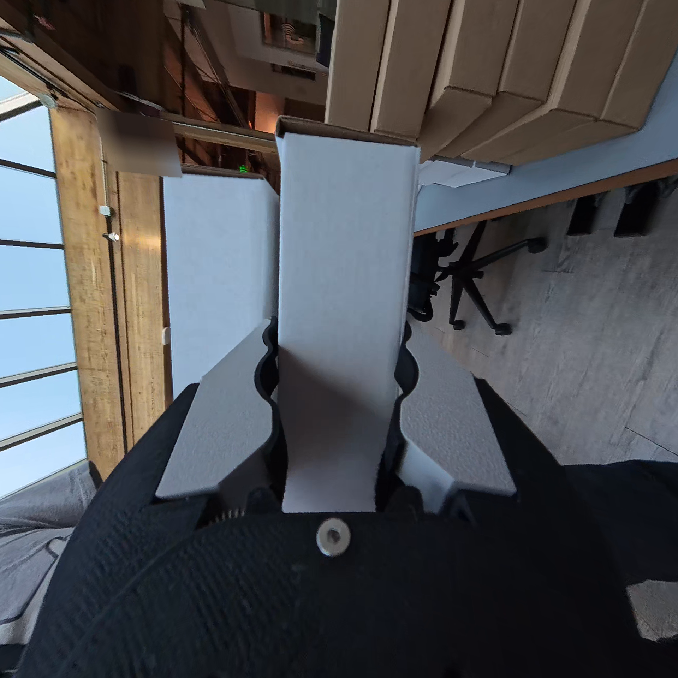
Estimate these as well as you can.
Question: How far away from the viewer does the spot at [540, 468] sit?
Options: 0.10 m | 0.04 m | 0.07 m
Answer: 0.07 m

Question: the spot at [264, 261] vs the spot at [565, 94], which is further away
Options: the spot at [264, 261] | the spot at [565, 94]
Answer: the spot at [565, 94]

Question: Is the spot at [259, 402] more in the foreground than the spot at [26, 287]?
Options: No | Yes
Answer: Yes

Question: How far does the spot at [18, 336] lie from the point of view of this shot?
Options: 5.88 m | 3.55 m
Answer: 3.55 m

